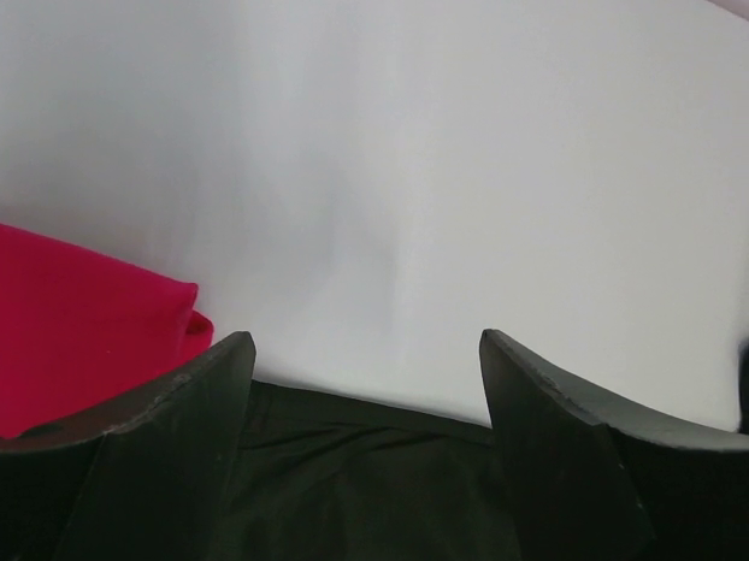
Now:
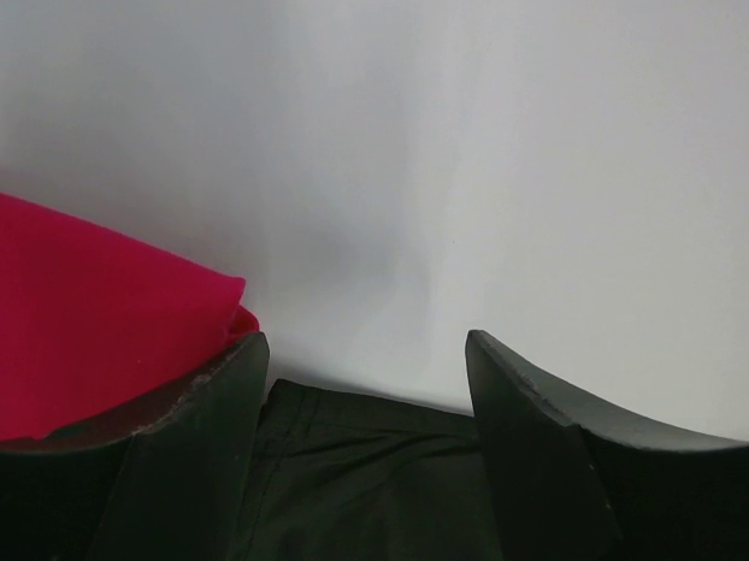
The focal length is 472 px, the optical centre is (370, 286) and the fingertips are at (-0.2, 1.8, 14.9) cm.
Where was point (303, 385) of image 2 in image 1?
[258, 381]
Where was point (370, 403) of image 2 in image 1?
[321, 399]
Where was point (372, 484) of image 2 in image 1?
[327, 475]
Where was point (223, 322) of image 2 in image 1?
[178, 323]
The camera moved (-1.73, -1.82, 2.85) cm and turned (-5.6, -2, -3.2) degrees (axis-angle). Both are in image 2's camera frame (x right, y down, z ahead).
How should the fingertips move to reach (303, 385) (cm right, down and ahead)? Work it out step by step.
Same point in image 1: (258, 381)
Lens distortion: small
Without the rotation = (258, 381) rotated by (5.6, 2, 3.2) degrees = (273, 327)
Shift in y = 327 - 385 = -58 px
Pixels from centre = 327 - 286 = 41 px
Depth = (focal length × move down - pixels from centre × move ahead) / shift = (472 × (-1.82) - 41 × 2.85) / (-58) = (-859.04 - 116.85) / (-58) = -975.89 / (-58) = 16.8 cm
Right of the camera = (x - centre x) × depth / focal length = (303 - 370) × 16.8 / 472 = -2.4 cm
Down from the camera = (y - centre y) × depth / focal length = (385 - 286) × 16.8 / 472 = 3.5 cm
Offset = (right, down, depth) - fingertips = (-2.4, 3.5, 16.8) - (-0.2, 1.8, 14.9) = (-2.2, 1.7, 1.9) cm
Would closing now pinch that exact spot? no
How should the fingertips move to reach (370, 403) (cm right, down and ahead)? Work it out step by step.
Same point in image 1: (321, 399)
Lens distortion: small
Without the rotation = (321, 399) rotated by (5.6, 2, 3.2) degrees = (334, 349)
Shift in y = 349 - 403 = -54 px
Pixels from centre = 349 - 286 = 63 px
Depth = (focal length × move down - pixels from centre × move ahead) / shift = (472 × (-1.82) - 63 × 2.85) / (-54) = (-859.04 - 179.55) / (-54) = -1038.59 / (-54) = 19.2 cm
Right of the camera = (x - centre x) × depth / focal length = (370 - 370) × 19.2 / 472 = 0.0 cm
Down from the camera = (y - centre y) × depth / focal length = (403 - 286) × 19.2 / 472 = 4.8 cm
Offset = (right, down, depth) - fingertips = (0.0, 4.8, 19.2) - (-0.2, 1.8, 14.9) = (0.2, 3.0, 4.3) cm
Would closing now pinch that exact spot? no
